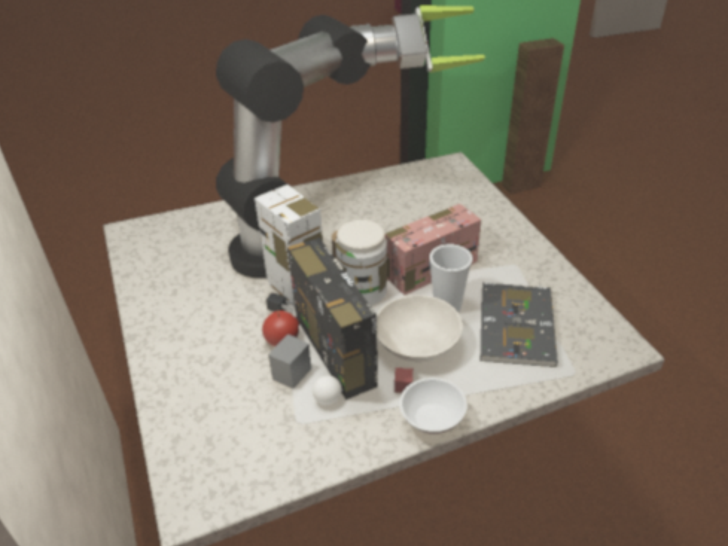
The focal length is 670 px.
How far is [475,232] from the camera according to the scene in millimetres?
1212

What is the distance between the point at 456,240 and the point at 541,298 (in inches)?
7.25

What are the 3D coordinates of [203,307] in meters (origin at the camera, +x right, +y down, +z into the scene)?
(-0.274, 0.059, 1.192)

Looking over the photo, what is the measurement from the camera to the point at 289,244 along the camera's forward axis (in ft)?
3.552

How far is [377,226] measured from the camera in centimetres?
113.3

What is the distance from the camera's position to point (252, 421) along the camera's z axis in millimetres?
998

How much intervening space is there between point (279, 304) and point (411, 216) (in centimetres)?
37.8

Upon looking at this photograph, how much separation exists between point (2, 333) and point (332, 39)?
70.2 centimetres

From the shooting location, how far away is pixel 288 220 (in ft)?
3.474

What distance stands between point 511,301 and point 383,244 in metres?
0.249

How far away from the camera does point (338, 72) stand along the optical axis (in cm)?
123.8

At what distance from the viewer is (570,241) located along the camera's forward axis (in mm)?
2297

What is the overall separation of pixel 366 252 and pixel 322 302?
164 millimetres

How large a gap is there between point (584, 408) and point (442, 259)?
0.841m

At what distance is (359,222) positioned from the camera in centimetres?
114.4

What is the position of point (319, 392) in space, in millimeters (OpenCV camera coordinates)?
(-64, 174, 989)

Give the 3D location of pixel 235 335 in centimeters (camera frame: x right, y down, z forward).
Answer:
(-20.9, 10.3, 113.6)

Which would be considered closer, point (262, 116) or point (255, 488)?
point (255, 488)

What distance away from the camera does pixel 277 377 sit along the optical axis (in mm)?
1043
